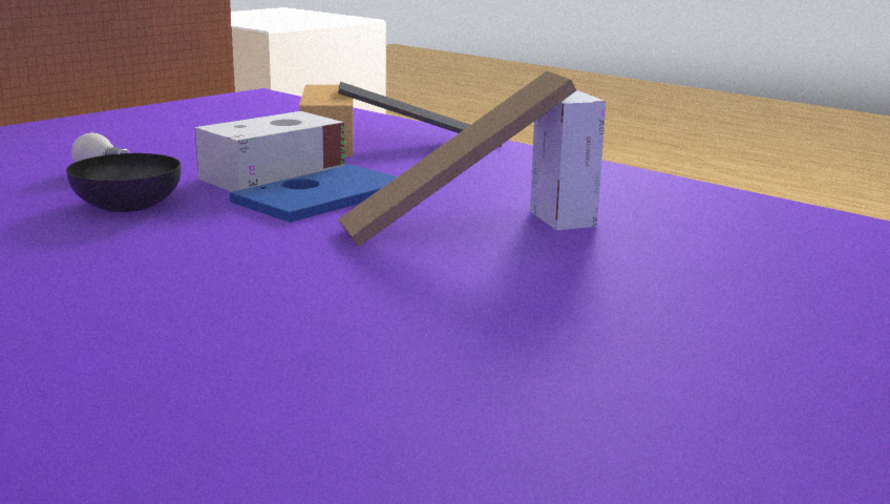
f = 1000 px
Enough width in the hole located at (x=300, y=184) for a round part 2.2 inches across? no
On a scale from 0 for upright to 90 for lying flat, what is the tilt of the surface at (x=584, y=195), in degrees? around 0°
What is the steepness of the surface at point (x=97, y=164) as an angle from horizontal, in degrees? around 84°
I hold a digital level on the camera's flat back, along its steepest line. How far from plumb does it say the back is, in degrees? around 19°
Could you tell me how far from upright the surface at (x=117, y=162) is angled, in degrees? around 7°
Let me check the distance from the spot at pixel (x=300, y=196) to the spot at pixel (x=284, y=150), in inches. around 2.8 inches
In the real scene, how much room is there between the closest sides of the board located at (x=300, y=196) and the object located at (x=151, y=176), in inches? around 1.5 inches
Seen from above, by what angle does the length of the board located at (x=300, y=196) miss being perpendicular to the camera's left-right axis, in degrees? around 42°
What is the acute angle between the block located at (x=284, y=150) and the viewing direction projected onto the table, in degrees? around 46°
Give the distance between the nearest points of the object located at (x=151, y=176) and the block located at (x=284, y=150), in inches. around 1.5 inches
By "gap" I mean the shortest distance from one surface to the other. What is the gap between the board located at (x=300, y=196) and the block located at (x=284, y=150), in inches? around 0.2 inches
